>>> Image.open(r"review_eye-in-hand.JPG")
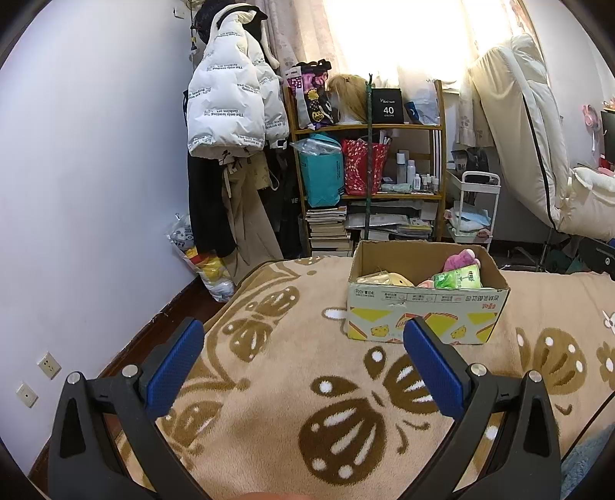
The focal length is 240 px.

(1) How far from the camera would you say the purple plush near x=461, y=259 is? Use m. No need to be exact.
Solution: The depth is 0.34 metres.
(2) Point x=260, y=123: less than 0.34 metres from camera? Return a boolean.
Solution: false
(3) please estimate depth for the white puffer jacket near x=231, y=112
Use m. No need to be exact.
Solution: The white puffer jacket near x=231, y=112 sits about 0.67 metres away.
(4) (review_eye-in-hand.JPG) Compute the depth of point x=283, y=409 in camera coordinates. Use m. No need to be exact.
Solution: Estimated at 0.26 metres.
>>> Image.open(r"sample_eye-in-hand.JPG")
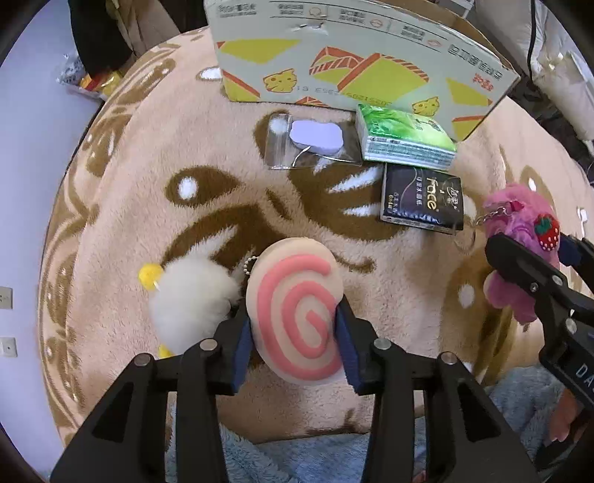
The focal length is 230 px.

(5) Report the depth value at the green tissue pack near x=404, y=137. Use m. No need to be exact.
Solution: Somewhere near 0.13 metres.
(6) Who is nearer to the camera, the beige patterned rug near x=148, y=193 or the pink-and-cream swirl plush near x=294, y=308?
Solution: Should be the pink-and-cream swirl plush.
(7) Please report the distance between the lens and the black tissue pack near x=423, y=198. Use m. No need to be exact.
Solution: I'd say 0.14 metres.
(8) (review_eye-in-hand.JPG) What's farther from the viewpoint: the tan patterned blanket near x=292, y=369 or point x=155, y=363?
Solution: The tan patterned blanket near x=292, y=369 sits farther back.
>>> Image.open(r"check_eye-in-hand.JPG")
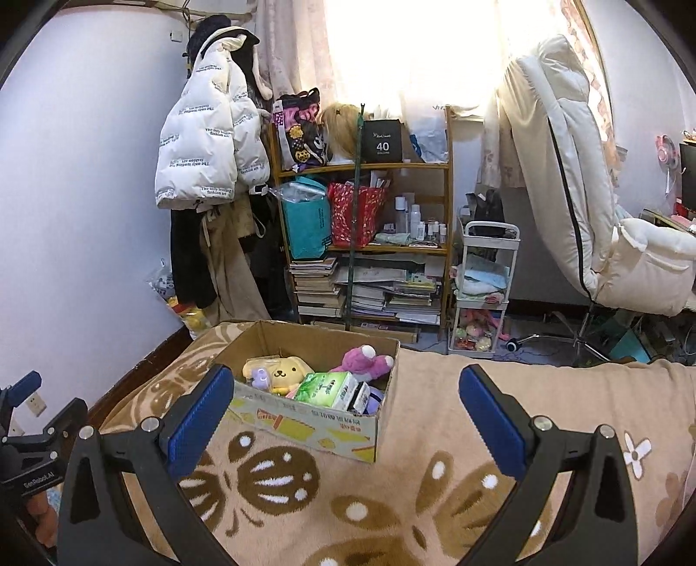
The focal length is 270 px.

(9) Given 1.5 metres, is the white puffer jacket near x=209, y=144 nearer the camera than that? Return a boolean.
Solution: true
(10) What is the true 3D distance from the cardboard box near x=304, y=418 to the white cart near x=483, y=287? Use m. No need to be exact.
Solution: Somewhere around 0.78 metres.
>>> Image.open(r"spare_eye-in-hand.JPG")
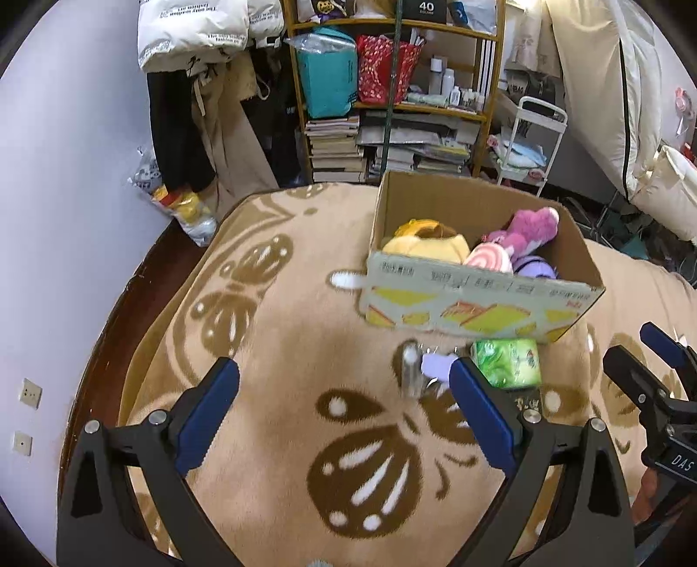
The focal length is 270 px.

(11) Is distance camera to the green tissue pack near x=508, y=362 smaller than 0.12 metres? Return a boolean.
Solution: false
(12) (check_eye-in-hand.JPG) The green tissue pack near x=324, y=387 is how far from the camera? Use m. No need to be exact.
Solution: 0.30 metres, roughly.
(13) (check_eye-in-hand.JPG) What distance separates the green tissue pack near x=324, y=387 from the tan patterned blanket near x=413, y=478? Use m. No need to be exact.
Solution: Roughly 0.17 metres in a straight line.
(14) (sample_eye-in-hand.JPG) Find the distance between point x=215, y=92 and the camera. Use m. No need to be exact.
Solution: Its depth is about 0.18 metres.
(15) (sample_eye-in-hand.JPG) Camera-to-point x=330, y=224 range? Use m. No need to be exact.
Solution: I'd say 0.17 metres.
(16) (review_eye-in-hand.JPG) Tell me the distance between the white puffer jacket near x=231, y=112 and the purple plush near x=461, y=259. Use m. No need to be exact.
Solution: roughly 0.77 metres
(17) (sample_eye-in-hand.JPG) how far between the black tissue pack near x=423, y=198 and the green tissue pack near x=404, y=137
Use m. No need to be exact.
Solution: Looks like 0.04 metres.
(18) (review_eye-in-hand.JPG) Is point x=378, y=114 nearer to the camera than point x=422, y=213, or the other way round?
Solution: That's point x=378, y=114.
